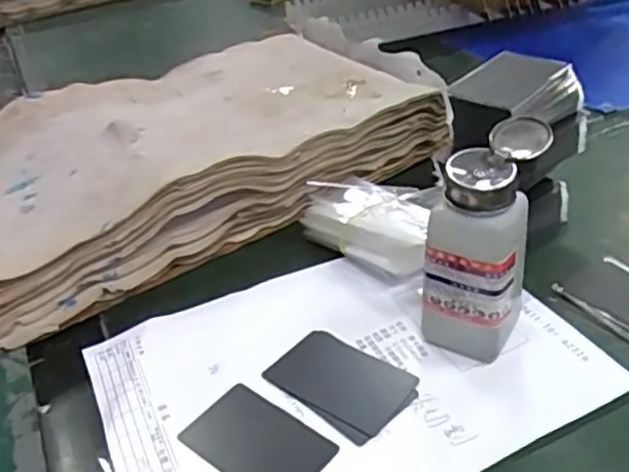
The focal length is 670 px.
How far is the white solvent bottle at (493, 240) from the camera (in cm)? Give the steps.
Opposite edges: (506, 118), (463, 355)
Physical size ≈ 14.9 cm
Size in the image = √((506 - 463)² + (355 - 118)²) = 241 px
Depth = focal length × physical size / size in the image = 670 × 14.9 / 241 = 41.4 cm
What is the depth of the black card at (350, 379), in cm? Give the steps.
Opposite edges: (292, 347), (397, 414)
Physical size ≈ 7.8 cm
Size in the image = √((397 - 292)² + (414 - 347)²) = 125 px
Depth = focal length × physical size / size in the image = 670 × 7.8 / 125 = 41.8 cm
